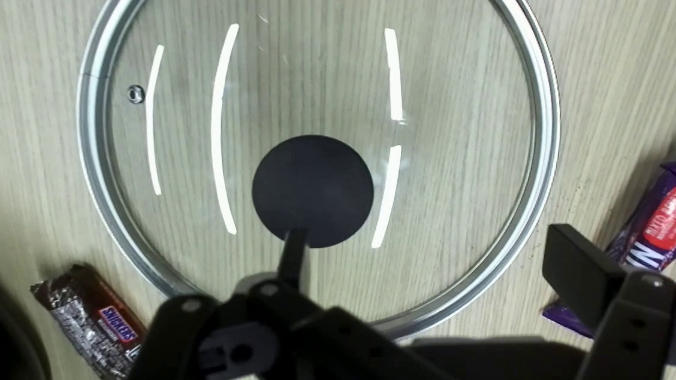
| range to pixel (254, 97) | 259 millimeters |
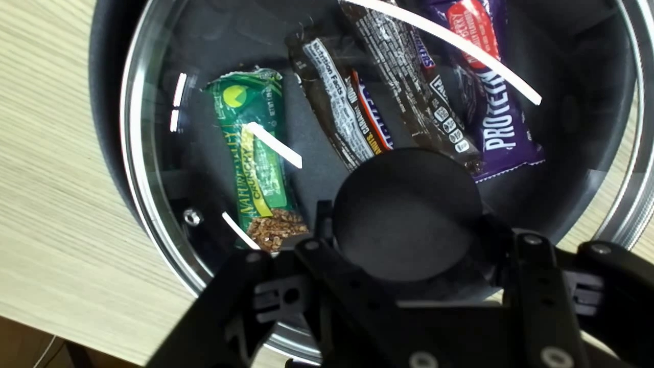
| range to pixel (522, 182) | 255 millimeters |
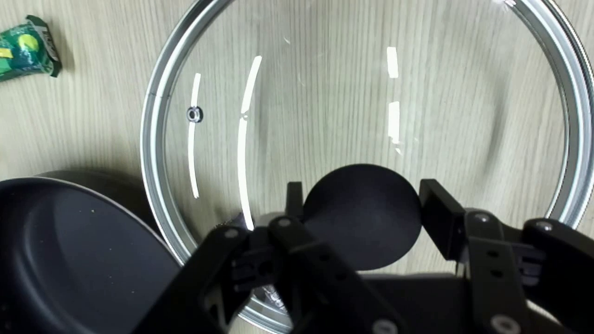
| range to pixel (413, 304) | 83 millimeters |
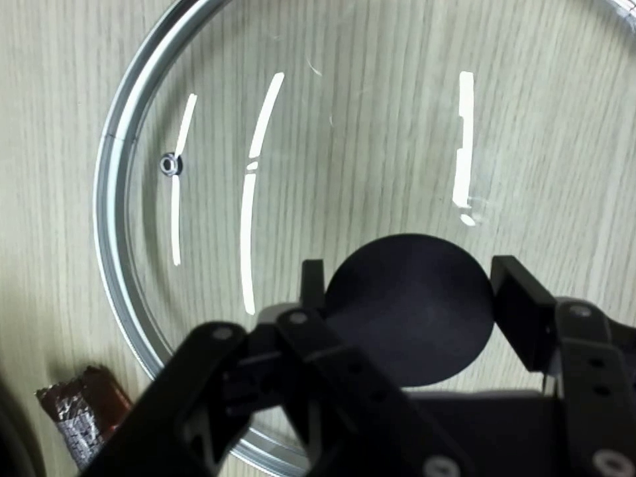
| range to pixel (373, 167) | 226 millimeters |
